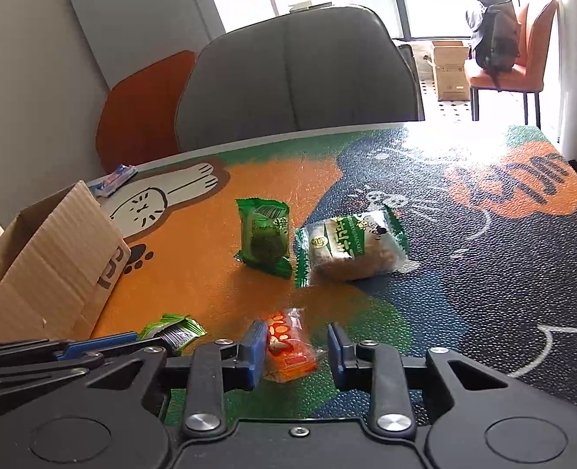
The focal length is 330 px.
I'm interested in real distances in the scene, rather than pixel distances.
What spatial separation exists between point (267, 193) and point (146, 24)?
0.864 meters

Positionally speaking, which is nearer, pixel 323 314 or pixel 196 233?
pixel 323 314

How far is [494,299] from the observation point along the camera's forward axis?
17.1 cm

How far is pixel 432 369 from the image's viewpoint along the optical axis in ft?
0.252

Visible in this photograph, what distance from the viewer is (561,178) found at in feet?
0.738

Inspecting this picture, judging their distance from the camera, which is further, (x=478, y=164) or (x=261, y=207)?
(x=478, y=164)

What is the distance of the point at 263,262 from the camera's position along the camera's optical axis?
0.802ft

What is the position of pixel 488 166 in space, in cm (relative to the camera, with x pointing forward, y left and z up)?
(26.7, -19.1, 6.8)

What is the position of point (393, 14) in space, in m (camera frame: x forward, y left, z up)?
(2.339, -0.919, 1.998)

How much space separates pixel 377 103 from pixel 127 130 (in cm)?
76.1

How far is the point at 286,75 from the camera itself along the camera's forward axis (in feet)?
1.929

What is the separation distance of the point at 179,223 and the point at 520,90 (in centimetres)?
167.5

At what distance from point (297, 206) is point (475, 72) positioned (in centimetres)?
158.5

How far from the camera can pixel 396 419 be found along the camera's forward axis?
0.056 metres

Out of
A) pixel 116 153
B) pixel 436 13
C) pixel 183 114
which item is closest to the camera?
pixel 183 114

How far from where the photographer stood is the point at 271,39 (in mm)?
568

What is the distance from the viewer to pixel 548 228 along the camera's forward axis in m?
0.193
